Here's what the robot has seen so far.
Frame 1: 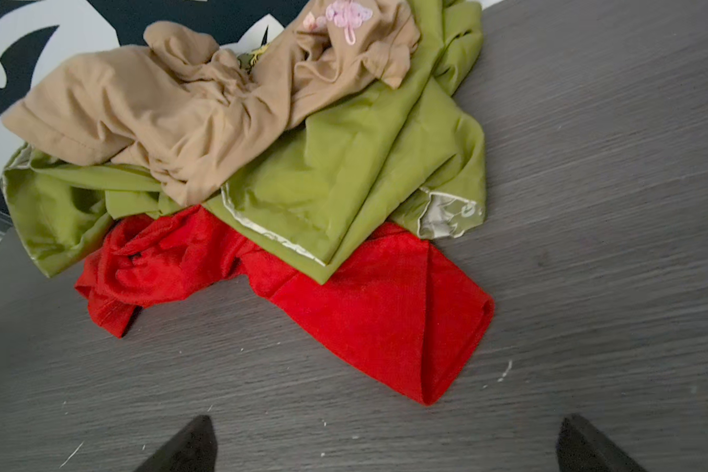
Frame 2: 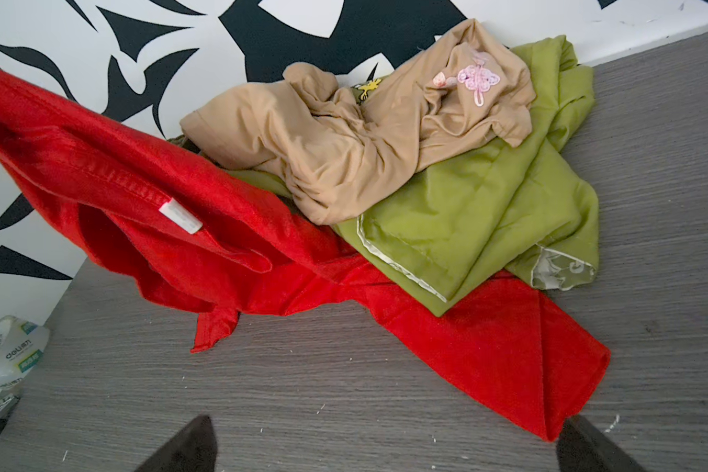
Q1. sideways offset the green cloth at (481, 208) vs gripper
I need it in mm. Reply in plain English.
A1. Approximately 67 mm right.

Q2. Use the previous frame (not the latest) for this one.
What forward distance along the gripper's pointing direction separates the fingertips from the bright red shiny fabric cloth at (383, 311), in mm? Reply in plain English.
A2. 106 mm from the fingertips.

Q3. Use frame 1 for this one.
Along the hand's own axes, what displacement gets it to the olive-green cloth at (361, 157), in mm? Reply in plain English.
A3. About 17 mm left, 24 mm up and 160 mm forward.

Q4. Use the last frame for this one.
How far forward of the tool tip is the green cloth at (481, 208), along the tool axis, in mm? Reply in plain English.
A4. About 173 mm along the axis.

